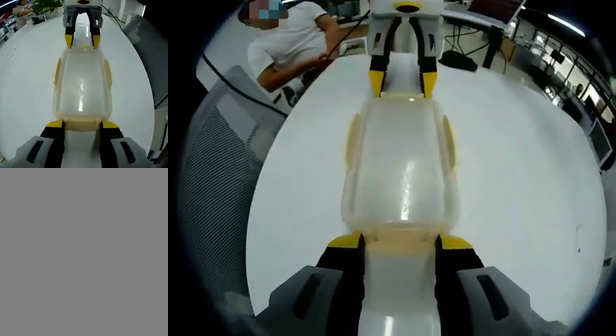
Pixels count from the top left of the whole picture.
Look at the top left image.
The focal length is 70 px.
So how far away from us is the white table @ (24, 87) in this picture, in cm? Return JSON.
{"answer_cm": 14.4}
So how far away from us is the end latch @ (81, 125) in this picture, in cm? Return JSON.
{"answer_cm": 10.5}
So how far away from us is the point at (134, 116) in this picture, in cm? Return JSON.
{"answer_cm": 12.3}
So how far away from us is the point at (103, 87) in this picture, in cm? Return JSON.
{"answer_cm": 14.7}
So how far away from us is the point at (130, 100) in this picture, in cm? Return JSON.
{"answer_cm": 13.9}
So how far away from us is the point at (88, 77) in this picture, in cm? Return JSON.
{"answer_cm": 15.5}
